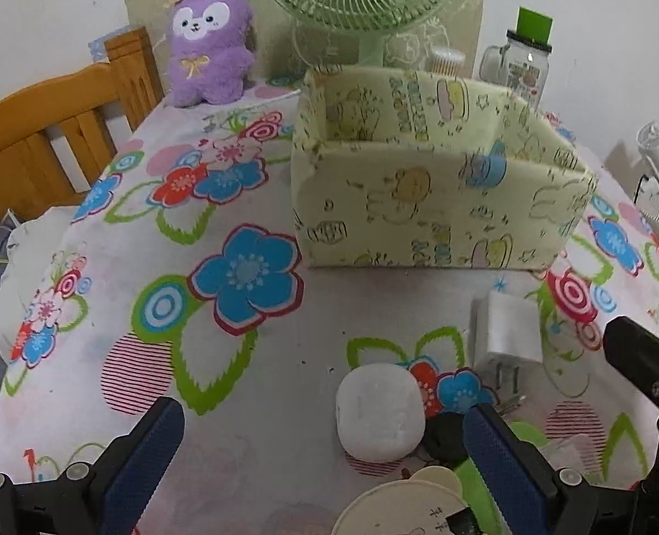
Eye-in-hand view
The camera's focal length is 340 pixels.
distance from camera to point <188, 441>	16 cm.
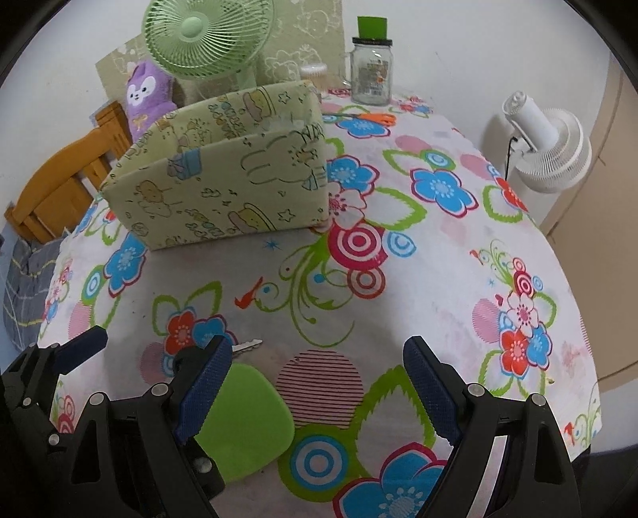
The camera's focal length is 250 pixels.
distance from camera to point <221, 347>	10 cm.
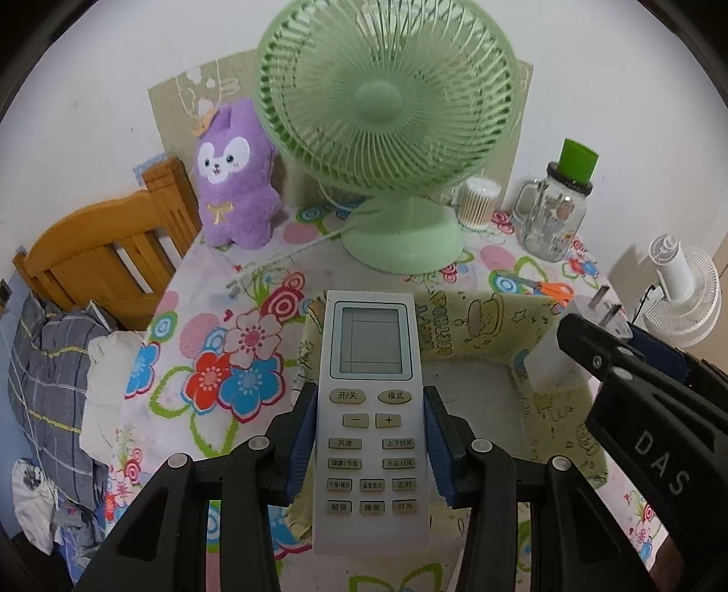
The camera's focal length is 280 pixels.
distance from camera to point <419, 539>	8 cm.
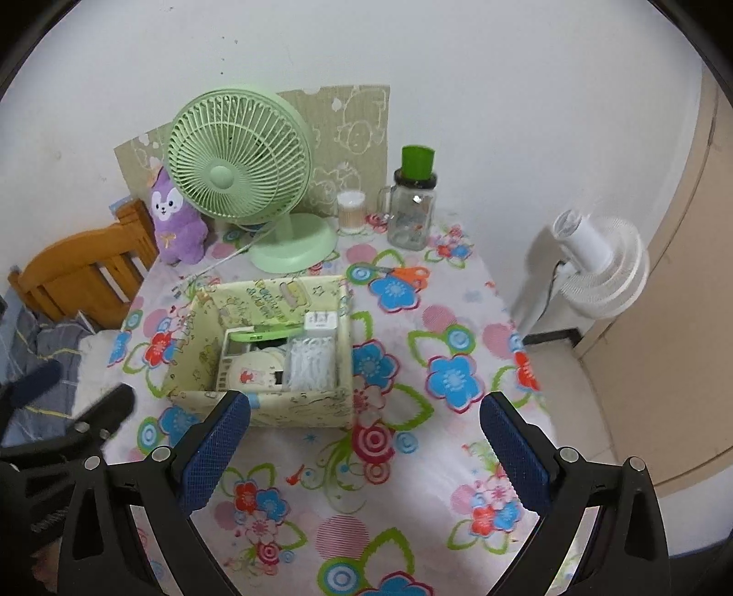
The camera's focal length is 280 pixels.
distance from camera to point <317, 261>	49 cm.
